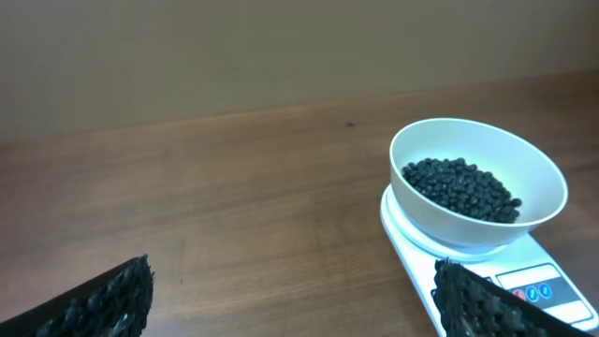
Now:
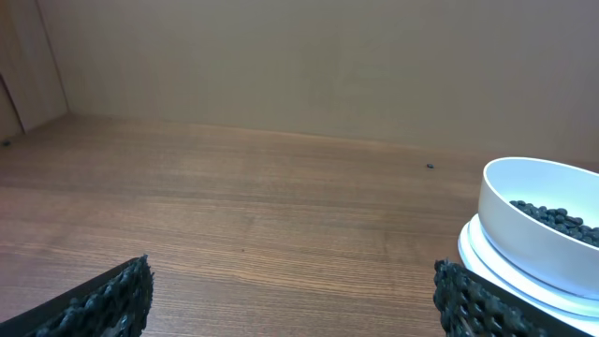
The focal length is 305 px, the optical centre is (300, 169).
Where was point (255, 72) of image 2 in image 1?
[145, 62]
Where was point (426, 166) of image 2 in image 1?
[346, 125]
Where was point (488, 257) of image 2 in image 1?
[404, 228]
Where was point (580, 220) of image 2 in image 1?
[475, 166]
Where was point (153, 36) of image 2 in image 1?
out of view
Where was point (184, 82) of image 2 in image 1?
[63, 90]
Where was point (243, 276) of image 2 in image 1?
[188, 311]
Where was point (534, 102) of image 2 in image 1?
[437, 36]
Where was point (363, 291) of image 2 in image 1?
[302, 289]
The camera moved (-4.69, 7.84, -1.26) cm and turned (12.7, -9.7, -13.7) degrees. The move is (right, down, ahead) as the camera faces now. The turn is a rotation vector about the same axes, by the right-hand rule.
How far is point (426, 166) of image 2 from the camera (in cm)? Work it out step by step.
Match in image 1: (346, 125)
Lens distortion: small
Without the rotation = (346, 125) rotated by (-12.7, 9.7, 13.7) degrees = (402, 211)
Parallax in y = 211 - 166 = 45 px
Pixels from centre = 211 - 169 = 42 px
Depth = (focal length * move down - pixels from centre * move ahead) / parallax = (305 * 7.84 - 42 * (-1.26)) / 45 = (2391.2 - (-52.92)) / 45 = 2444.12 / 45 = 54.3 cm
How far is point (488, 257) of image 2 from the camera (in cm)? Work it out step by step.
Match in image 1: (404, 228)
Lens distortion: small
Without the rotation = (404, 228) rotated by (-12.7, 9.7, 13.7) degrees = (448, 344)
Parallax in y = 344 - 257 = 87 px
Pixels from centre = 344 - 169 = 175 px
Depth = (focal length * move down - pixels from centre * move ahead) / parallax = (305 * 7.84 - 175 * (-1.26)) / 87 = (2391.2 - (-220.5)) / 87 = 2611.7 / 87 = 30.0 cm
